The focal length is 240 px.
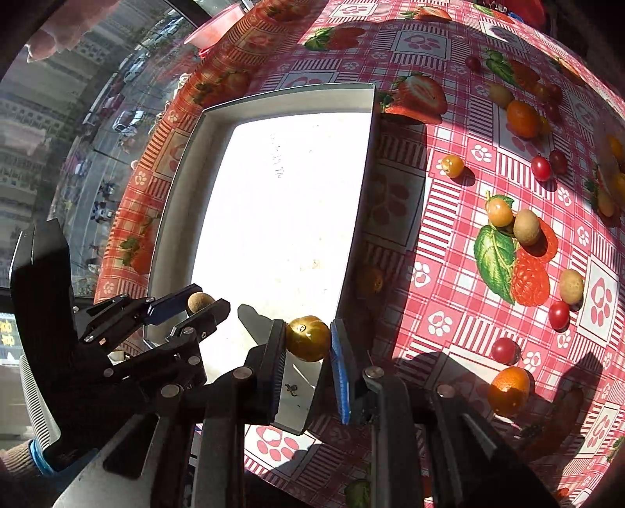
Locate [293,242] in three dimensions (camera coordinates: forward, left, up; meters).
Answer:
(0.201, 0.011, 0.021)

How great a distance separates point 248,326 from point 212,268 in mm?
71

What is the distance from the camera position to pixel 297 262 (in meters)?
0.20

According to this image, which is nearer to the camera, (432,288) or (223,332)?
(432,288)

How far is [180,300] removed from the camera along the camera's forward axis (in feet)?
0.57

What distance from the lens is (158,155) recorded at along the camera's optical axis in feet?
0.81

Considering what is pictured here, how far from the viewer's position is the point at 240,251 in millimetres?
221

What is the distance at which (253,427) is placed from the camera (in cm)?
20.0

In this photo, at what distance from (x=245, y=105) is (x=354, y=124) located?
0.12 metres

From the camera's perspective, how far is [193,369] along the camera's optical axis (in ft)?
0.36

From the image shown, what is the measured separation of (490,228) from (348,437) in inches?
8.16

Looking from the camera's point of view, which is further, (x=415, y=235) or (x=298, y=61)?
(x=298, y=61)

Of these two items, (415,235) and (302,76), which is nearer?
(415,235)

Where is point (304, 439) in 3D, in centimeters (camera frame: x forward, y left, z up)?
(18.0, 0.2, -15.8)

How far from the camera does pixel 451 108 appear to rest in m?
0.16

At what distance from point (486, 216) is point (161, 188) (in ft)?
1.18

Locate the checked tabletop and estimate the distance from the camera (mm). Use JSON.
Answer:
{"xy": [449, 274], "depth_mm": 156}

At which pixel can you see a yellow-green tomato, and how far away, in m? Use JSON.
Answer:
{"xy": [308, 339], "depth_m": 0.112}

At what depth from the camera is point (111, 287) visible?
24.6 cm
